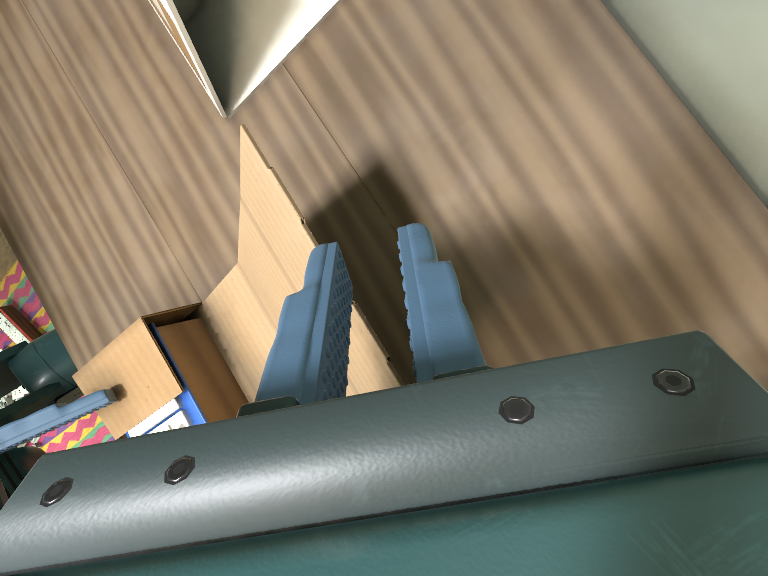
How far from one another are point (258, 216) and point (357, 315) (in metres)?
0.089

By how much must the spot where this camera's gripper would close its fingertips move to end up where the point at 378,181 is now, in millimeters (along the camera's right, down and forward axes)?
(0, -63, 140)

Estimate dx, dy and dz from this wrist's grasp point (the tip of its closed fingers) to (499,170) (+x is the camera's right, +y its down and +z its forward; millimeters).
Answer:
(76, -63, 112)

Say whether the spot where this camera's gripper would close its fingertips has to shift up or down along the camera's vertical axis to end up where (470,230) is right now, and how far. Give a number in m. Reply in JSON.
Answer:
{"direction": "up", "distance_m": 0.027}

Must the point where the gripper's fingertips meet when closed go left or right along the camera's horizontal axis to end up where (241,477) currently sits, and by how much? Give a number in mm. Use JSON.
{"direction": "left", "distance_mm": 17}

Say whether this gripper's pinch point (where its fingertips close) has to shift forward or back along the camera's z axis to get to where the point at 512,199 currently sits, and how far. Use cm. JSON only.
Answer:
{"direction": "forward", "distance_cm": 11.1}

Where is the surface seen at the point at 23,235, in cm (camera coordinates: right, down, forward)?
(-36.3, -5.3, 42.4)

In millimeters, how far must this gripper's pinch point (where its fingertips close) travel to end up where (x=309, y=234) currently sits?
33

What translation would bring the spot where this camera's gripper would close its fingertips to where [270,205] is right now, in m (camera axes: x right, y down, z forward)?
(-0.048, -0.027, 0.039)

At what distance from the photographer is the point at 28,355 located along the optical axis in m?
0.641

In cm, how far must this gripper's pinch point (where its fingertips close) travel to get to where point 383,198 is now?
14.9

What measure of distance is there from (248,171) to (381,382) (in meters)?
0.113

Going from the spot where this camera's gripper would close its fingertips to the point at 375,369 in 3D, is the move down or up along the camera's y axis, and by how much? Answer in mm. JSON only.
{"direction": "down", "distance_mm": 45}

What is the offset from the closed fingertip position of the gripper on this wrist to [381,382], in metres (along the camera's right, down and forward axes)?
(0.003, 0.051, 0.025)

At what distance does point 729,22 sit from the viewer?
0.165 metres

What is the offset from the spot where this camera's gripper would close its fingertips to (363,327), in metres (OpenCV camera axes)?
(-0.004, 0.026, 0.013)

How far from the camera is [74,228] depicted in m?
0.399

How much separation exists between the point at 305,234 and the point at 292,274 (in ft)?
0.157

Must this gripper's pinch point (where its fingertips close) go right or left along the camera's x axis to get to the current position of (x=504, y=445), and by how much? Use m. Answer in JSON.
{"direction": "right", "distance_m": 0.019}

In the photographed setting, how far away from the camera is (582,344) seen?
0.258 metres
